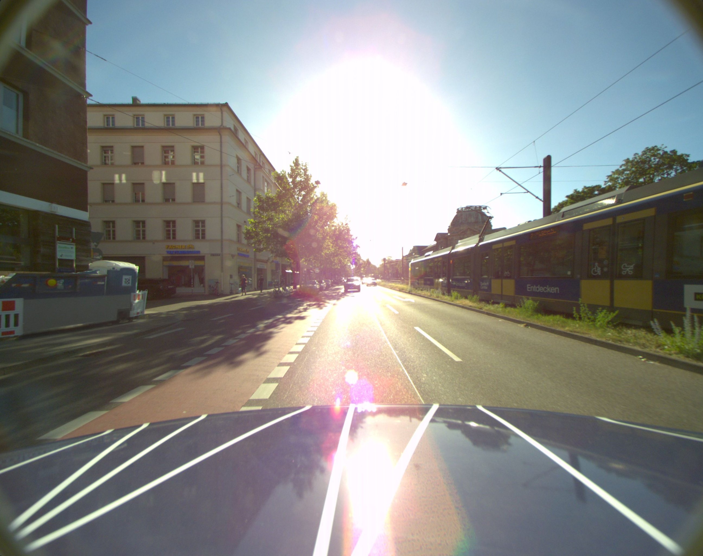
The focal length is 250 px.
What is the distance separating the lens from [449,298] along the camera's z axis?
14707 millimetres

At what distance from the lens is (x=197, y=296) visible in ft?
70.9

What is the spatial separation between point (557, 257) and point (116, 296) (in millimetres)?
15977

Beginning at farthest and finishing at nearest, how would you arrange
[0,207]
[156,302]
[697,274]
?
[156,302]
[0,207]
[697,274]

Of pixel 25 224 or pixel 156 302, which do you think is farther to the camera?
pixel 156 302

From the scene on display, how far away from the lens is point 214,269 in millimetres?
22508

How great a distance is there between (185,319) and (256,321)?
3667mm

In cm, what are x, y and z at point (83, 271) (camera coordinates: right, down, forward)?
(-1127, -40, 1033)

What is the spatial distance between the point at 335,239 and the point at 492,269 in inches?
1038

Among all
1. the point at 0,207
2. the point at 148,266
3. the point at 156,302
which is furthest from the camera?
the point at 148,266

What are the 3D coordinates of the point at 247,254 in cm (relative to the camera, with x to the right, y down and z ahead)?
(-1121, -280, 2630)

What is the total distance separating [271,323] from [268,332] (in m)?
1.73

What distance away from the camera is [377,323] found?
8.79 m

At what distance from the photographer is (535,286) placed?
8126mm

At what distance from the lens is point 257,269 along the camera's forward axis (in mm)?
28936

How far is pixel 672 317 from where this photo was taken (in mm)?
4649

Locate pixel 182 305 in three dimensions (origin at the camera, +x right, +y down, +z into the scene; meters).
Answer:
(-10.75, 1.52, 15.56)

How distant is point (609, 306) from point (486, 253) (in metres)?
5.73

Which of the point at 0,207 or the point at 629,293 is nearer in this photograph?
the point at 629,293

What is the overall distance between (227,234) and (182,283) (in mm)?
6742

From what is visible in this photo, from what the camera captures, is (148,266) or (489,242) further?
(148,266)

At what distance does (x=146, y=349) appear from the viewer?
645cm

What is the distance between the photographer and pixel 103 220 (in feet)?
73.8
